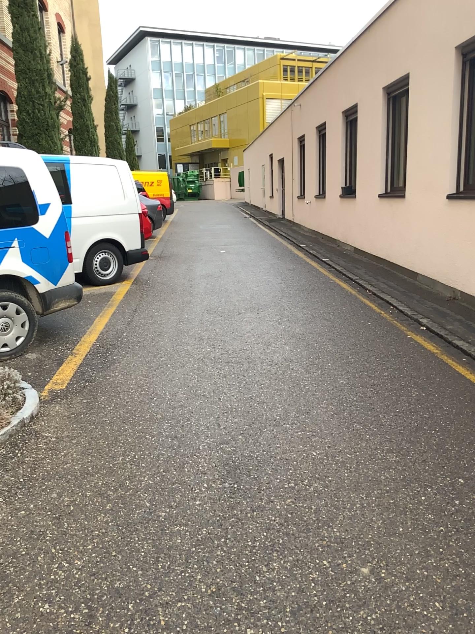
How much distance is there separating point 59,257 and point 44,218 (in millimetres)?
387

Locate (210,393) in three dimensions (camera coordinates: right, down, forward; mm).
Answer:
(-191, 611, 3834)

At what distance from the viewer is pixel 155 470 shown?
2.85m

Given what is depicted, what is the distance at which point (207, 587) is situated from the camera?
6.69ft

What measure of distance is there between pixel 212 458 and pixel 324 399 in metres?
1.11

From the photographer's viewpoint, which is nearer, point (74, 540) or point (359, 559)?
point (359, 559)

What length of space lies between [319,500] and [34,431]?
5.98ft

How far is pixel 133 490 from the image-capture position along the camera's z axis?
105 inches

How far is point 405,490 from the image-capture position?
265cm

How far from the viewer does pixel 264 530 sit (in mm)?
2361

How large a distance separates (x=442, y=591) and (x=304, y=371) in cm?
236

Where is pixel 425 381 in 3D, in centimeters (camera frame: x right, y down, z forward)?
(146, 55, 406)

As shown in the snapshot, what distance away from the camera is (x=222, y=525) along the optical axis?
2.40 m

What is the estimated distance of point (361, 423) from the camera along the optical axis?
3.37 metres

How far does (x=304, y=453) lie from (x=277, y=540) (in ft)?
2.54

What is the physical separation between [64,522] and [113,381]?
171 cm

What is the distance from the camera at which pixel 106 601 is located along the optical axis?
1.97 meters

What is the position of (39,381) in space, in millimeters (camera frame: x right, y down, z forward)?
(-1527, 553, 4074)

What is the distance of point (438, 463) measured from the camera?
9.48 feet
